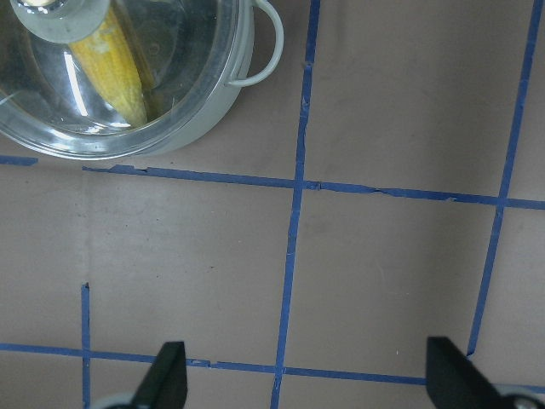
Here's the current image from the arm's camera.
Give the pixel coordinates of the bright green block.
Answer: Not found
